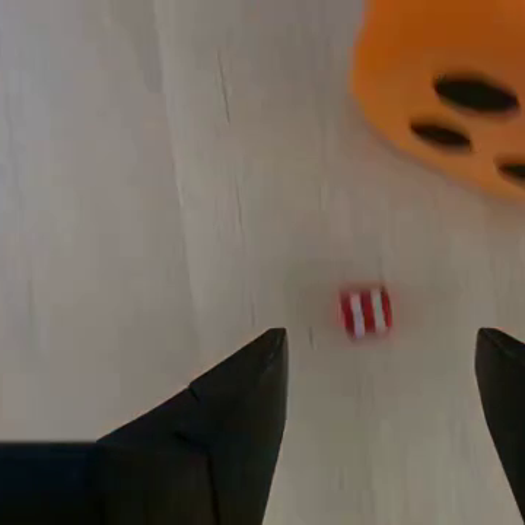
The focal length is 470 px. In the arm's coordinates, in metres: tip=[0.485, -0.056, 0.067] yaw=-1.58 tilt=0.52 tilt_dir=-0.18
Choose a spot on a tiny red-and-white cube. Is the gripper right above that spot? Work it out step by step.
Tiny red-and-white cube: at (365, 309)
Spot straight below the gripper: (350, 348)
Offset right in the picture ≈ 0.005 m
Offset up in the picture ≈ 0.012 m
Picture right, in the arm's axes = (cos(yaw), sin(yaw)) = (cos(-1.58), sin(-1.58)) = (-0.009, -1.000)
Picture up, in the arm's axes = (-sin(yaw), cos(yaw)) = (1.000, -0.009)
Move = offset right × picture right + offset up × picture up = 0.005 × (-0.009, -1.000) + 0.012 × (1.000, -0.009) = (0.012, -0.005) m
New position = tip + move = (0.485, -0.056) + (0.012, -0.005) = (0.497, -0.061) m
Distance to move = √(0.012² + (-0.005)²) = 0.013 m
Lined up (within 0.02 m)? 0.013 < 0.02, so yes
